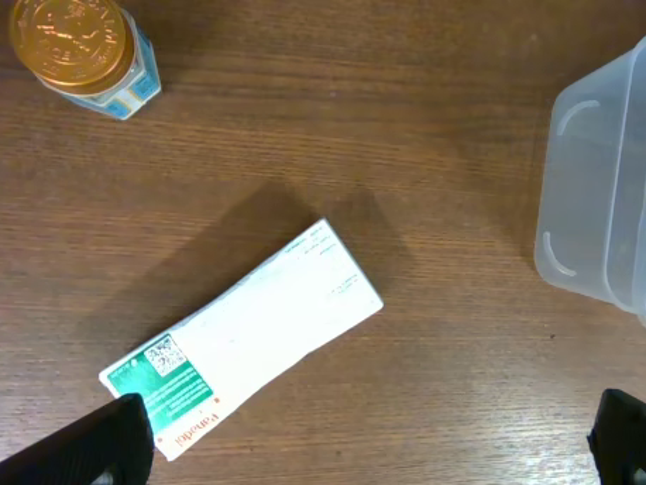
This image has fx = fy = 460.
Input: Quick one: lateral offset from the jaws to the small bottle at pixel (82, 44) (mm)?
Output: left 106
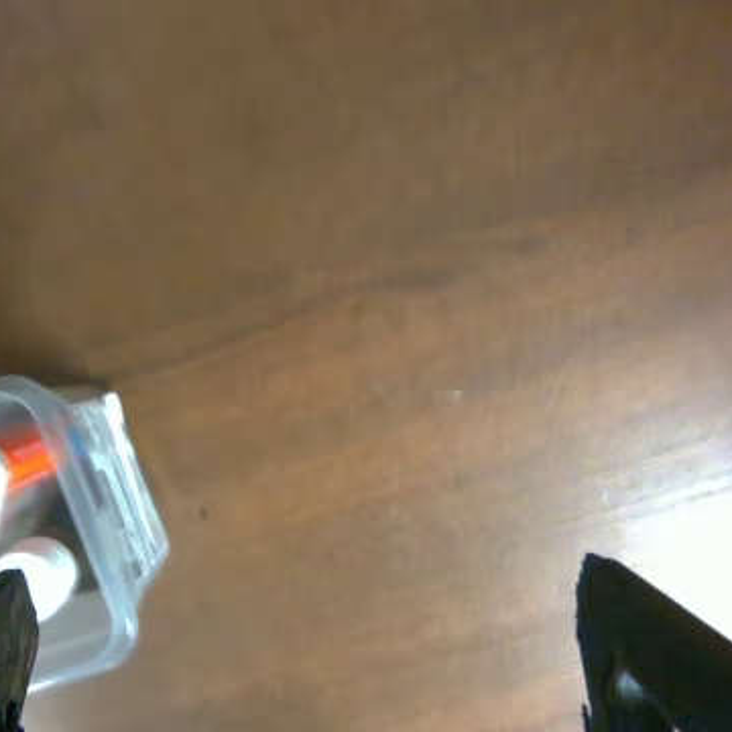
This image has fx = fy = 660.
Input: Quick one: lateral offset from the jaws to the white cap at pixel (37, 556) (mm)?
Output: left 98
